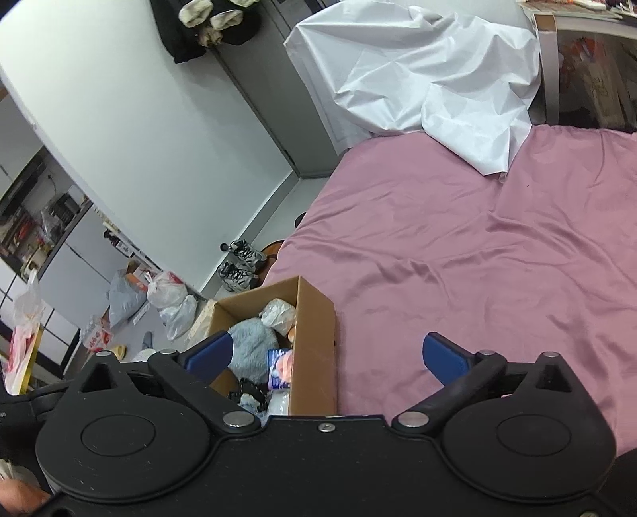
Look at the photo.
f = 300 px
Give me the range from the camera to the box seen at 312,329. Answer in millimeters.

Roughly 327 millimetres from the viewpoint.

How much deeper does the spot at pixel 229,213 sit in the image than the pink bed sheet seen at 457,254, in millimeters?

The spot at pixel 229,213 is 1104 millimetres farther back.

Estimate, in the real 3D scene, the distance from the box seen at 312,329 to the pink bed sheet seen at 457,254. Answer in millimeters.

My estimate is 208 millimetres.

